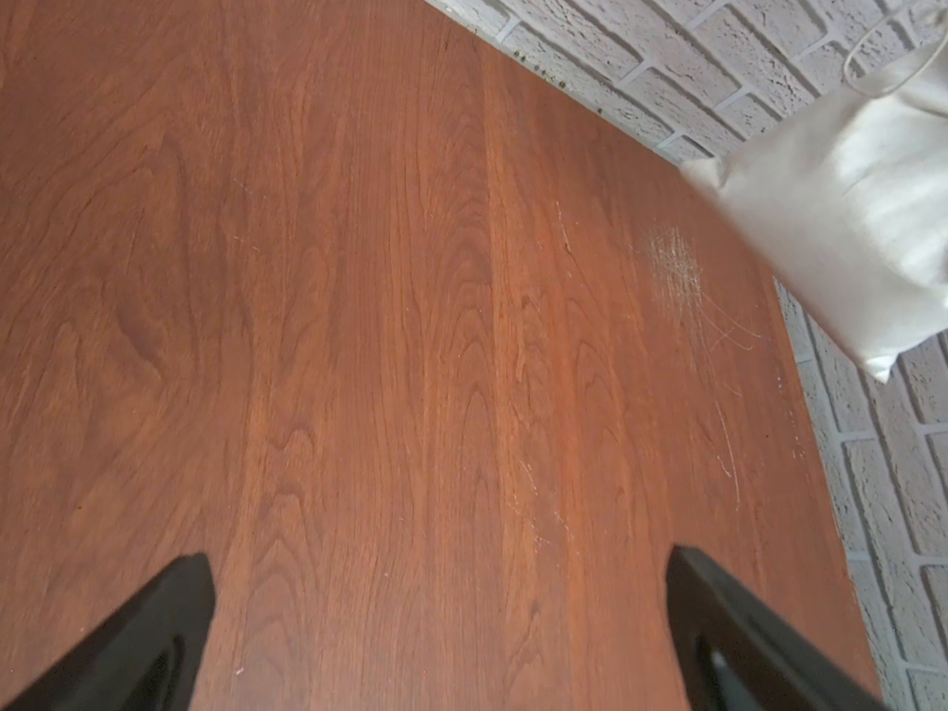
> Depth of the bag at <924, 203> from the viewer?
About 0.274 metres.
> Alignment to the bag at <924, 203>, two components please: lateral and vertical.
0.276 metres to the right, 0.009 metres up.
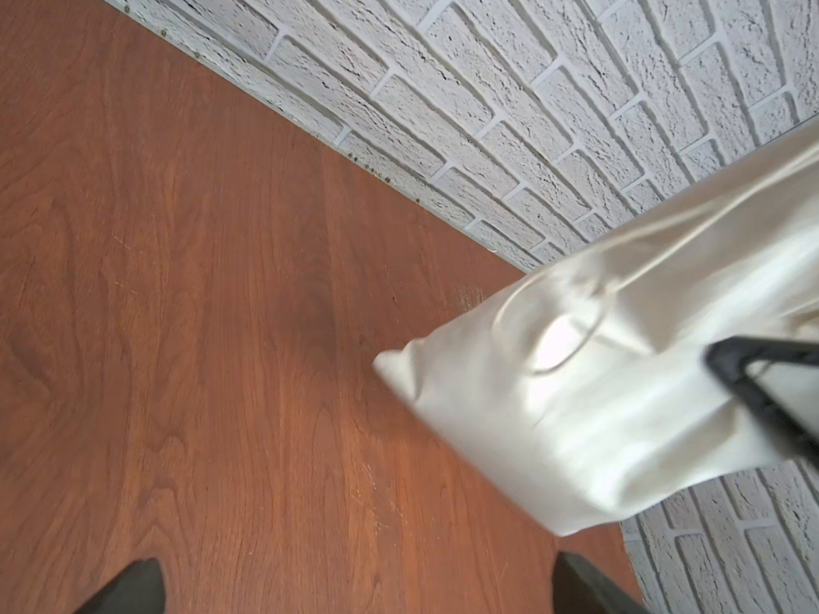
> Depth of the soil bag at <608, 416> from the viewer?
About 0.225 metres.
